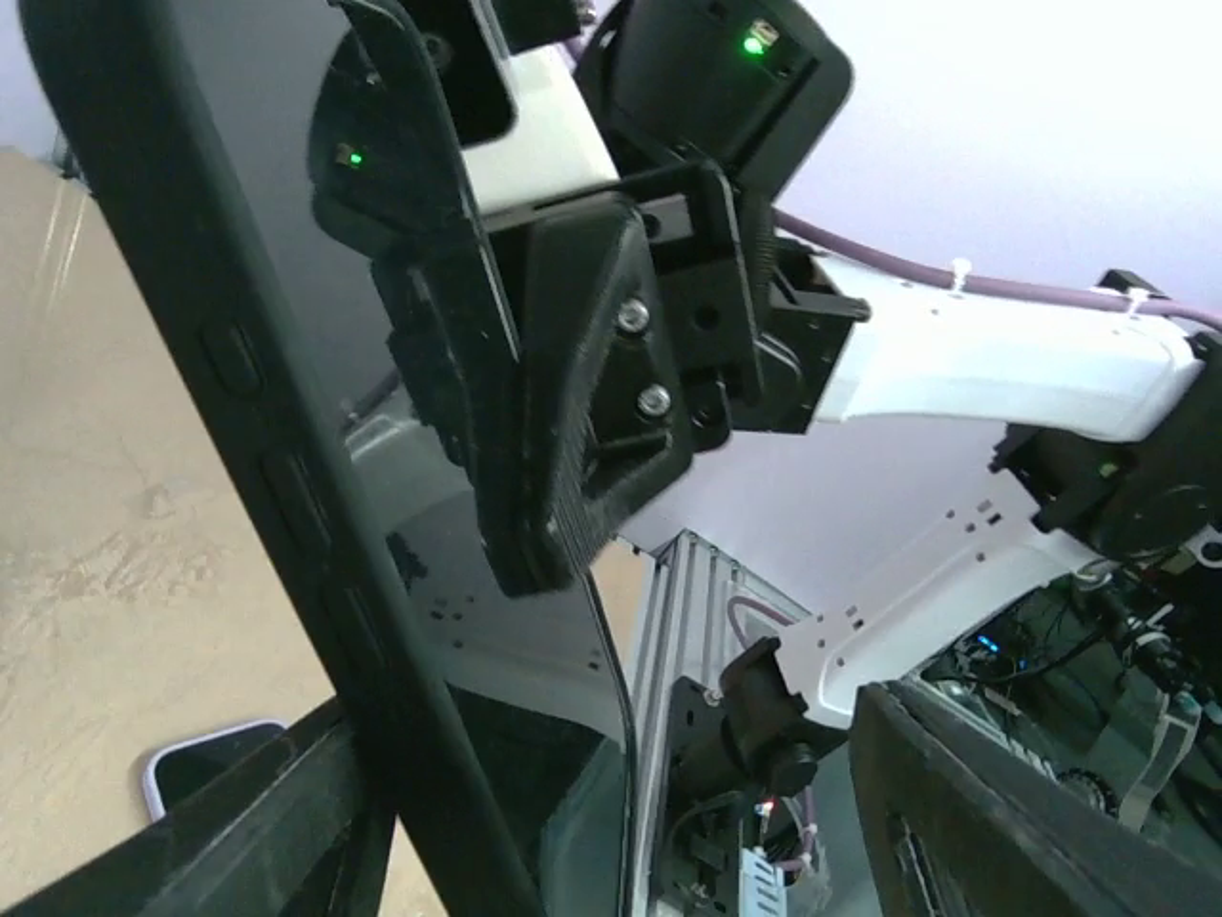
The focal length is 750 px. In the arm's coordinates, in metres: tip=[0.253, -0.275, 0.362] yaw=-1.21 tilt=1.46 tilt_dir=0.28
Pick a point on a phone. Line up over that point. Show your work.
Phone: pixel (188, 765)
Spot straight below the gripper: below the image
Gap right in the image ≈ -0.052 m
Gap up in the image ≈ 0.171 m
Image right, in the arm's axes = (cos(yaw), sin(yaw)) = (cos(-1.21), sin(-1.21)) = (0.353, -0.936)
Image up, in the arm's axes = (-sin(yaw), cos(yaw)) = (0.936, 0.353)
Move = gap right × image right + gap up × image up = -0.052 × (0.353, -0.936) + 0.171 × (0.936, 0.353) = (0.142, 0.109) m
Goal = tip + move = (0.253, -0.275) + (0.142, 0.109) = (0.395, -0.166) m
Distance to move = √(0.142² + 0.109²) = 0.179 m
Already lined up (within 0.02 m)? 0.179 ≥ 0.02, so no
